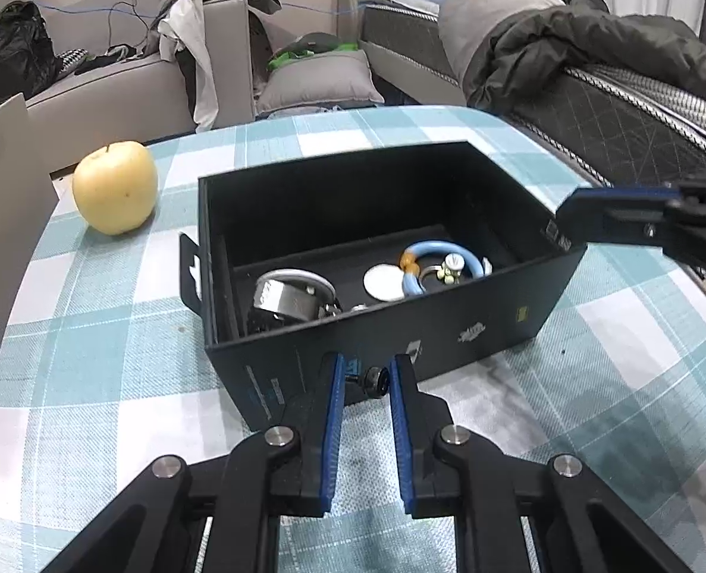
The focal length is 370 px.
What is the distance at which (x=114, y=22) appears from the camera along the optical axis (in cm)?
103.9

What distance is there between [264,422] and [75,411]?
0.119 meters

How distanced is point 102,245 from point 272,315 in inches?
7.89

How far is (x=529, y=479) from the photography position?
0.067 m

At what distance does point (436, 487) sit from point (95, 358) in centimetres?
21.0

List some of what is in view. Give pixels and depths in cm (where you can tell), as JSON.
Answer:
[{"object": "silver watch", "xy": [287, 296], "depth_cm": 17.1}, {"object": "white disc", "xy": [385, 282], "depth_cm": 22.7}, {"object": "blue bangle", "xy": [442, 261]}, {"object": "yellow apple", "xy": [115, 186], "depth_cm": 22.1}, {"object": "teal checked tablecloth", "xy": [97, 377], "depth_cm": 17.4}, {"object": "open black box", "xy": [305, 347], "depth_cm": 12.6}]

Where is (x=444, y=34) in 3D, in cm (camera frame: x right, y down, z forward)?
(23.8, -67.0, 78.6)

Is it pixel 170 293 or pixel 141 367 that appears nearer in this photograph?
pixel 141 367

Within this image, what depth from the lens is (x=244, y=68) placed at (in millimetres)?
1064

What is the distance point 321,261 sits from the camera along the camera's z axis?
0.241 meters

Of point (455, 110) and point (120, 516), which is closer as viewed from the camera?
point (120, 516)

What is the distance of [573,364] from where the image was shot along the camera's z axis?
0.621ft

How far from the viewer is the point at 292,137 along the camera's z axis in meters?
0.385

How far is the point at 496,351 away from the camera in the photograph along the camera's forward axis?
7.62 inches

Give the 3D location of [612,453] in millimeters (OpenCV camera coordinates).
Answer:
(141, 93, 148)

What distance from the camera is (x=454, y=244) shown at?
0.261 meters

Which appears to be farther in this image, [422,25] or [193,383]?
[422,25]

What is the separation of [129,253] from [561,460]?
0.293m
